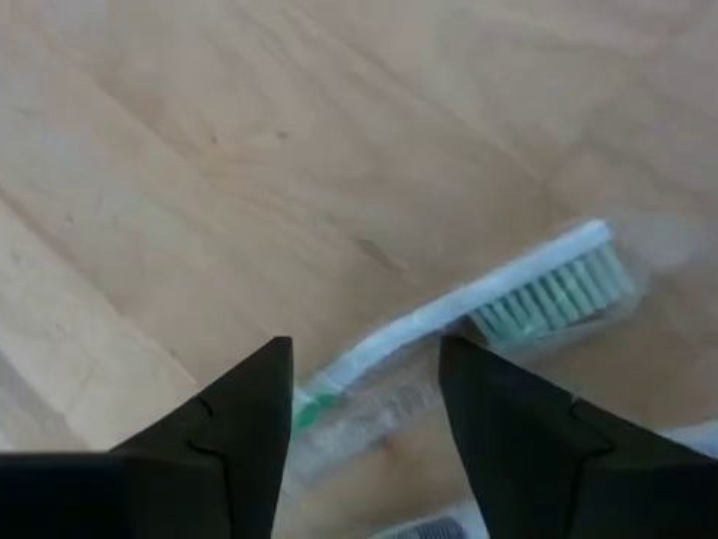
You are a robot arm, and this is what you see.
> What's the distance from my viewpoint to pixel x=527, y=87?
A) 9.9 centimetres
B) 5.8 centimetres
A)
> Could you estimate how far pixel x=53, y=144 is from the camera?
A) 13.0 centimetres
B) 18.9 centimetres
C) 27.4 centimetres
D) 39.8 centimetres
A)
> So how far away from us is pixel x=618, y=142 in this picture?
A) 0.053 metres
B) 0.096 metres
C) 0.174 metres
B)
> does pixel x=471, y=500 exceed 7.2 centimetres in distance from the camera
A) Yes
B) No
A)
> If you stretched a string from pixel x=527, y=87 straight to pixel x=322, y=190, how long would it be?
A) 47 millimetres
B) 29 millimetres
A)
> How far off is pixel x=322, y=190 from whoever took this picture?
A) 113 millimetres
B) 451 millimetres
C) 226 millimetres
A)
